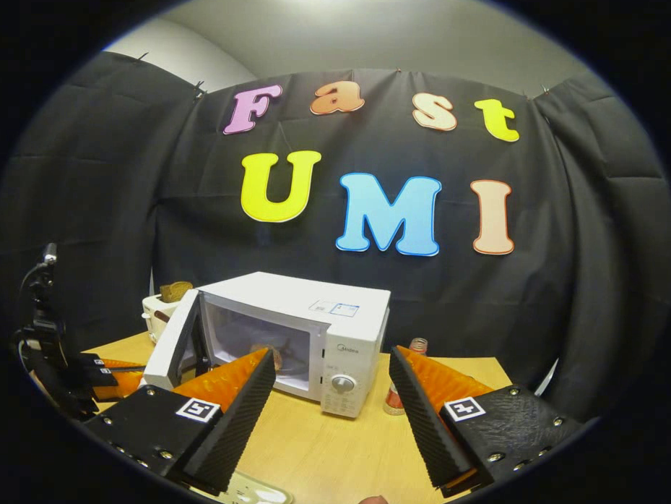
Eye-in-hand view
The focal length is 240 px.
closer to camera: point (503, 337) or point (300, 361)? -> Point (300, 361)
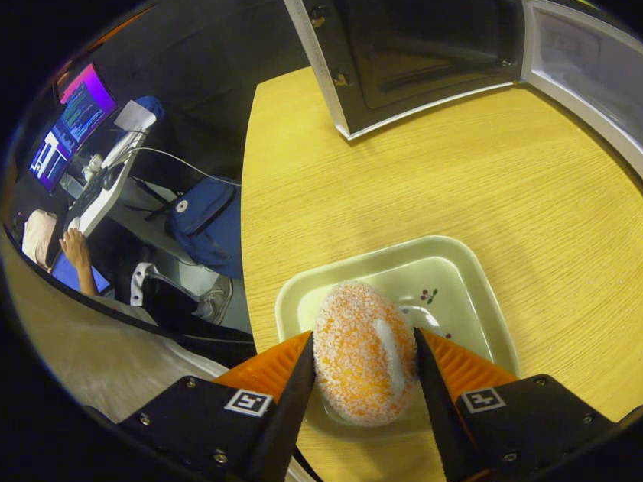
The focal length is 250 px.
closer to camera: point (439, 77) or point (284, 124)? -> Point (439, 77)
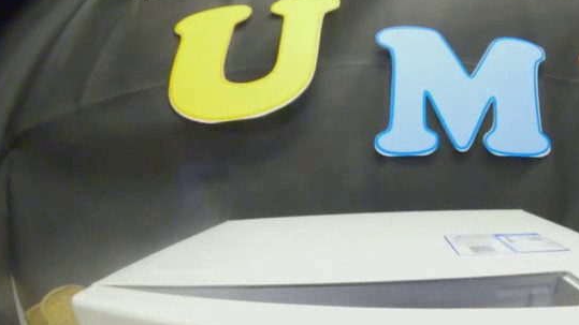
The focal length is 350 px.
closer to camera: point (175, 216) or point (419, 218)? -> Point (419, 218)
